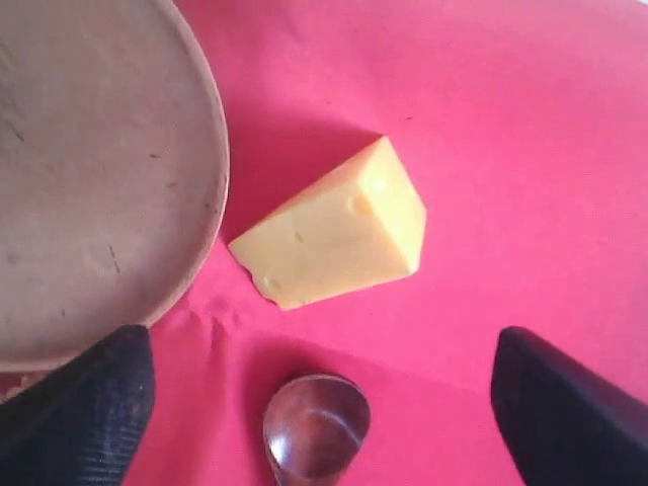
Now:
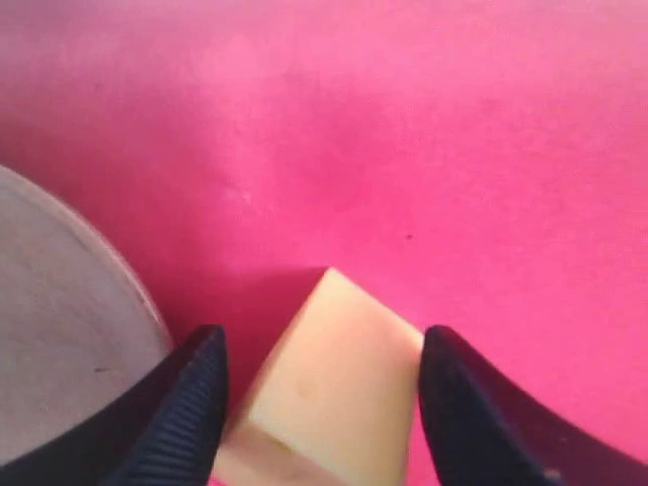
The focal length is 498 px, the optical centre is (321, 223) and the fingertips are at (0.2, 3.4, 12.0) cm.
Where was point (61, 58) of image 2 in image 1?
out of view
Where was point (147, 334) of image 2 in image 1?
[209, 137]
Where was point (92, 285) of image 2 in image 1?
[169, 83]
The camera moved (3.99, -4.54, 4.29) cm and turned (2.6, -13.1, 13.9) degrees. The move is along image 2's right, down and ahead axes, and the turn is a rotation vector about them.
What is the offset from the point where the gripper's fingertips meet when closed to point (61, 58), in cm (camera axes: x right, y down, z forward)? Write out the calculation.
Match in image 1: out of view, so can't triangulate
Depth by eye ≈ 12.1 cm
Right of the camera = (x − centre x) × depth / focal length = (61 − 321) × 12.1 / 498 = -6.3 cm
Down from the camera = (y − centre y) × depth / focal length = (58 − 223) × 12.1 / 498 = -4.0 cm
From the fingertips = (right, down, depth) − fingertips = (-6.3, -4.0, 12.1) − (0.2, 3.4, 12.0) = (-6.5, -7.4, 0.1) cm
Would closing now pinch that exact spot? no
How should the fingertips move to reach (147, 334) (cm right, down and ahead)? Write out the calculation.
Match in image 1: (209, 137)
Lens distortion: small
With the camera's turn undone = (209, 137) rotated by (-2.6, 13.1, -13.9) degrees = (310, 177)
Parallax in x = 310 − 147 = 163 px
Pixels from centre = 310 − 321 = -11 px
Depth = (focal length × move right − pixels from centre × move ahead) / parallax = (498 × 3.99 − (-11) × 4.29) / 163 = (1987.02 − (-47.19)) / 163 = 2034.21 / 163 = 12.5 cm
Right of the camera = (x − centre x) × depth / focal length = (147 − 321) × 12.5 / 498 = -4.4 cm
Down from the camera = (y − centre y) × depth / focal length = (334 − 223) × 12.5 / 498 = 2.8 cm
From the fingertips = (right, down, depth) − fingertips = (-4.4, 2.8, 12.5) − (0.2, 3.4, 12.0) = (-4.6, -0.6, 0.5) cm
Would closing now pinch that exact spot? maybe
